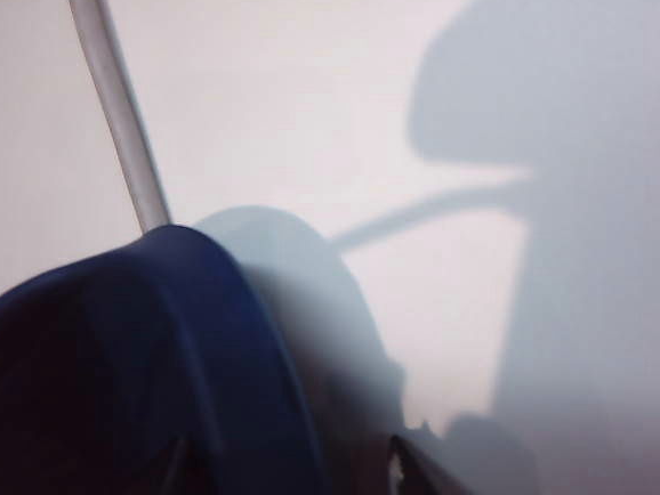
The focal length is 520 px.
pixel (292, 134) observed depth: 11.6 centimeters
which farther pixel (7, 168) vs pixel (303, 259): Pixel (7, 168)
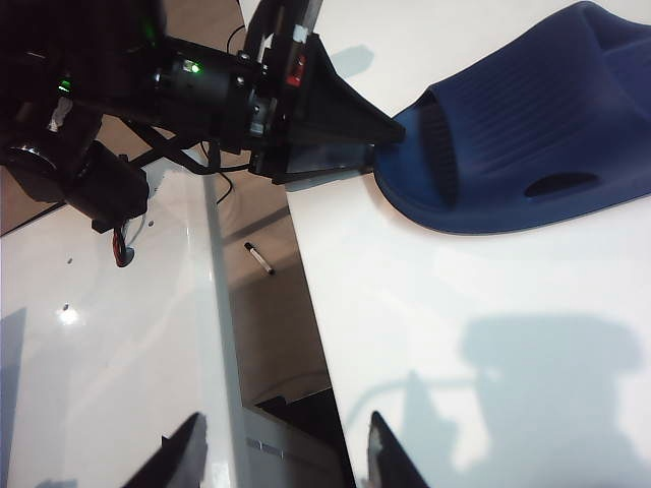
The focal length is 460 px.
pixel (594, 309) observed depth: 25.1 centimeters
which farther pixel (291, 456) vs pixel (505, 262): Pixel (291, 456)
